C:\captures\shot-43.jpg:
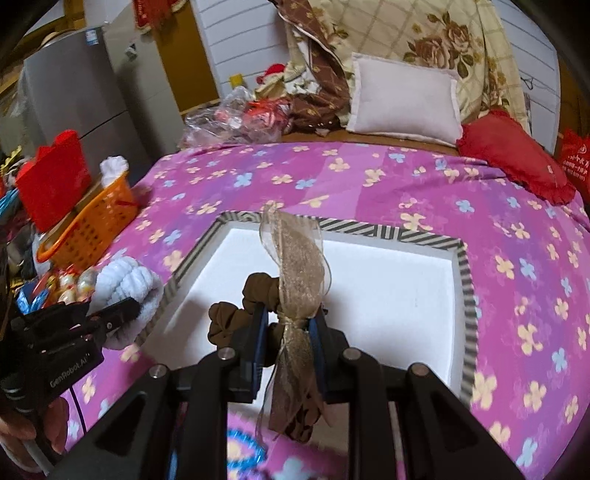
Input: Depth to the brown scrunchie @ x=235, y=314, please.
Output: 13.4 cm
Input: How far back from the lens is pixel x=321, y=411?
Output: 8.8 cm
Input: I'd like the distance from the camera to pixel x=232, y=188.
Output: 44.8 cm
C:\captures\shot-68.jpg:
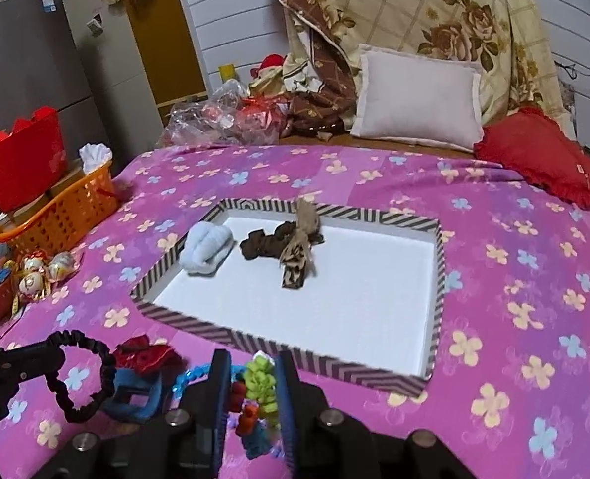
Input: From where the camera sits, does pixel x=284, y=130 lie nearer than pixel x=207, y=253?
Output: nope
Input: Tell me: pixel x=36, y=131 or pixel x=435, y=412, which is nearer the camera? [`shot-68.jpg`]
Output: pixel x=435, y=412
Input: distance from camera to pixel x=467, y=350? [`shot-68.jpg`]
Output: 24.5 cm
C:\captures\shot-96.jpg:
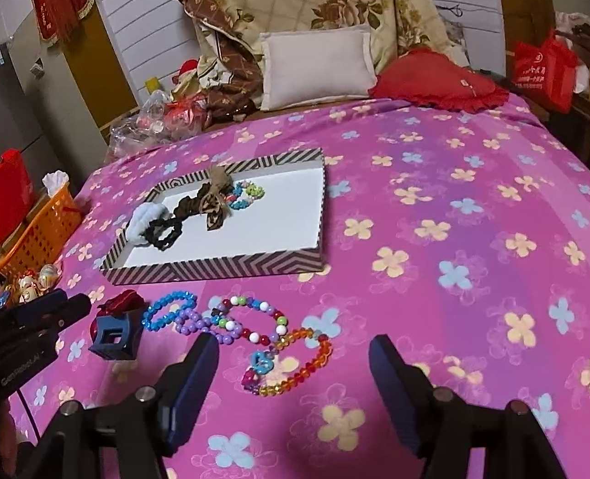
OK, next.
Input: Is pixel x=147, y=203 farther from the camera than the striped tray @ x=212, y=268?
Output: yep
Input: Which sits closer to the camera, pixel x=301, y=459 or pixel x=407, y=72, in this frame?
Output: pixel x=301, y=459
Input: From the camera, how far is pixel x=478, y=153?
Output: 40.3 cm
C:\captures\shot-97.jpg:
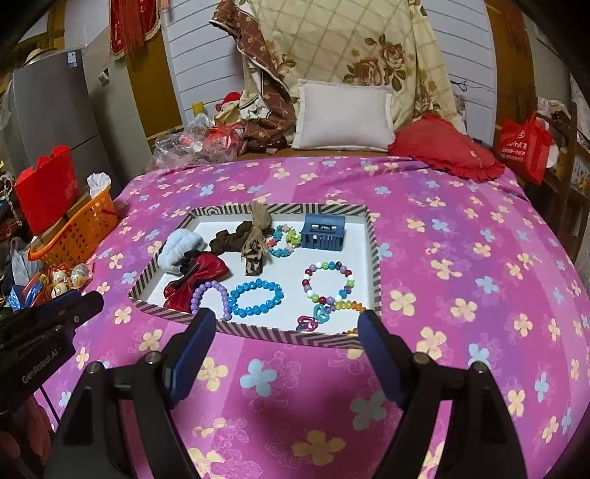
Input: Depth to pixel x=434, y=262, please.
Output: 28.0 cm
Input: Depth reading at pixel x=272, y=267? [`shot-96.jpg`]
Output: 29.3 cm
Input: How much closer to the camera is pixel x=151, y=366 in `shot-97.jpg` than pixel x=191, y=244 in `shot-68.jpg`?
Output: 30.3 cm
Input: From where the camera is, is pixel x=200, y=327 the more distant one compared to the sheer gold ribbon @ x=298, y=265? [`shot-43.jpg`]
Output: yep
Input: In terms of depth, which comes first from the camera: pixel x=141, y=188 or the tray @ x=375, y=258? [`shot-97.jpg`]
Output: the tray @ x=375, y=258
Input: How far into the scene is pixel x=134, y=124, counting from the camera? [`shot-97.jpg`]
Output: 108.9 cm
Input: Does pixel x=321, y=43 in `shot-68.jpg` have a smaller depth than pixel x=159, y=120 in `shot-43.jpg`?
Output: yep
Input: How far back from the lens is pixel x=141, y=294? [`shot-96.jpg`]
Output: 33.5 cm
